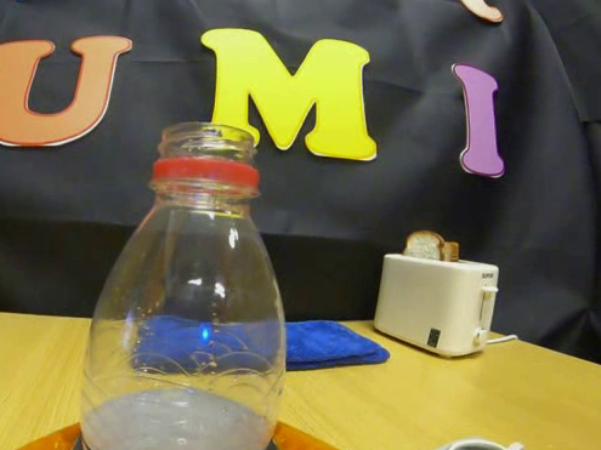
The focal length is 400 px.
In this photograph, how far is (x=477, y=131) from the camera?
80.4cm

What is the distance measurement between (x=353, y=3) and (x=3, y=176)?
0.857m

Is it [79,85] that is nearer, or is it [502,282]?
[79,85]

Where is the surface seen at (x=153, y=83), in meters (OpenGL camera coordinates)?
(-0.241, 0.297, -0.620)

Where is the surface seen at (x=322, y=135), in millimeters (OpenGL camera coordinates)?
(48, 188, -711)

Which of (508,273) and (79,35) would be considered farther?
(508,273)

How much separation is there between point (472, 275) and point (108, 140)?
2.033 feet

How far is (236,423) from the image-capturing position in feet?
0.290

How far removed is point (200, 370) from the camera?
0.283ft

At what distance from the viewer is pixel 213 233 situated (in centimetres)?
9.7

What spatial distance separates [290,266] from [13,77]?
0.649m

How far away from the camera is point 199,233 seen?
0.315 feet

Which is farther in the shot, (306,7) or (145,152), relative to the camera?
(306,7)

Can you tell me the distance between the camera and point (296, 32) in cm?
71.7

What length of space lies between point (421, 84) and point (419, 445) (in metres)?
0.779

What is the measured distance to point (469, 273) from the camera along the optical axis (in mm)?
531

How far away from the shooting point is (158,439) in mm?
78

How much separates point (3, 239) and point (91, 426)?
23.47 inches

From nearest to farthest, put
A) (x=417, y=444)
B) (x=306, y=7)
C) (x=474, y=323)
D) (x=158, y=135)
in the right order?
(x=417, y=444), (x=474, y=323), (x=158, y=135), (x=306, y=7)

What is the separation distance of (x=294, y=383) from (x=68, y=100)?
0.623 metres

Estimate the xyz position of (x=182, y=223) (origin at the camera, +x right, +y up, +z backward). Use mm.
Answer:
(-30, 1, -96)

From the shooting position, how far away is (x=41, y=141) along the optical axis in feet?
1.758

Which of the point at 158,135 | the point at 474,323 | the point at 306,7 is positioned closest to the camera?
the point at 474,323
